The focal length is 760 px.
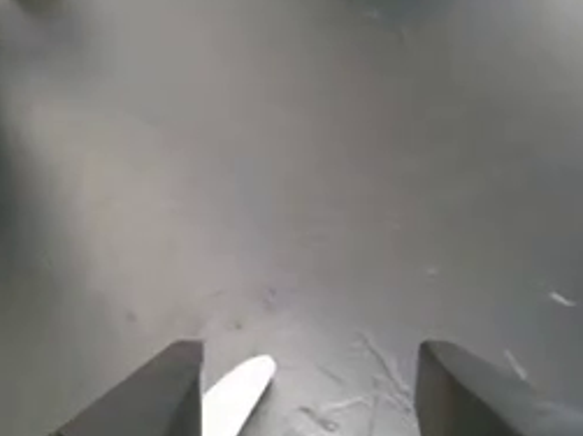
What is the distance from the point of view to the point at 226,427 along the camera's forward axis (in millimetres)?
209

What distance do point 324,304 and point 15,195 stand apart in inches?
4.41

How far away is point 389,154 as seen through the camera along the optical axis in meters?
0.27

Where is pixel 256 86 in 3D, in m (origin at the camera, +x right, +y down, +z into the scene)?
(-0.013, -0.049, 0.281)

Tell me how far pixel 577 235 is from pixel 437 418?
6.76 inches

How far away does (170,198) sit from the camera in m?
0.25

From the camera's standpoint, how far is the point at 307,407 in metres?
0.22

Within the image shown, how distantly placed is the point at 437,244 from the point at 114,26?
0.15 metres

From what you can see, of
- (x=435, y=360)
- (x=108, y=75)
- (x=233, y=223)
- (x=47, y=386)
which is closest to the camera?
(x=435, y=360)

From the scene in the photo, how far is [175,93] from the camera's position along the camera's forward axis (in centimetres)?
27.9

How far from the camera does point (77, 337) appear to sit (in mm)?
226

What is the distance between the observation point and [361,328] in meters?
0.23

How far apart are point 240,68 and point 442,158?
0.272ft

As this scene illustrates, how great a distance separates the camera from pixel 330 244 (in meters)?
0.24

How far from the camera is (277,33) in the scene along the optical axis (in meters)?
0.30

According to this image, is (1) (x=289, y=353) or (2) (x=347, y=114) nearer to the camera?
(1) (x=289, y=353)

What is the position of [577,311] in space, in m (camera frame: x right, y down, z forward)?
(0.087, 0.029, 0.234)

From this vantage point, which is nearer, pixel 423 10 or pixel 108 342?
pixel 108 342

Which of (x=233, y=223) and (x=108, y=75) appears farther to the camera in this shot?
(x=108, y=75)

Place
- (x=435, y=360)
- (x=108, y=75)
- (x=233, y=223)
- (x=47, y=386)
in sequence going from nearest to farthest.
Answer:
1. (x=435, y=360)
2. (x=47, y=386)
3. (x=233, y=223)
4. (x=108, y=75)

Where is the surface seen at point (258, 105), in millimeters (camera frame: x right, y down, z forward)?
(-12, -41, 276)

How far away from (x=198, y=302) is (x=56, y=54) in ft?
0.40

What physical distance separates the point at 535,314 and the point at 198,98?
13.8cm
